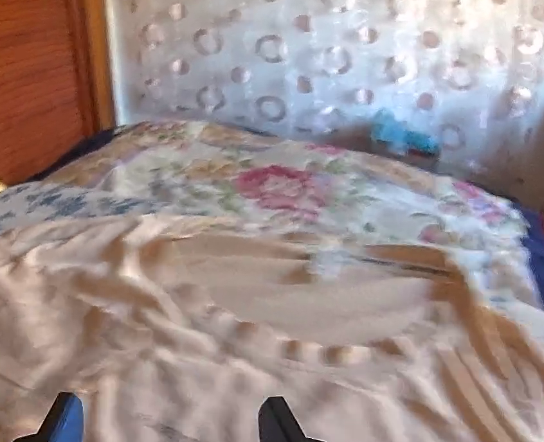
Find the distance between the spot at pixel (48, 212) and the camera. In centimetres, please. 33.8 cm
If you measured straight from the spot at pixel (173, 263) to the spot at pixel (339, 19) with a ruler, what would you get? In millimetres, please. 1839 mm
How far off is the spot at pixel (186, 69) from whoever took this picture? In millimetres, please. 2017 mm
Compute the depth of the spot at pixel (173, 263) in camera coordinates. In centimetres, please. 26.6 cm
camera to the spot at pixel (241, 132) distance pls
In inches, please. 55.5 in
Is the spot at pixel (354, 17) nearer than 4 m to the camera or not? yes
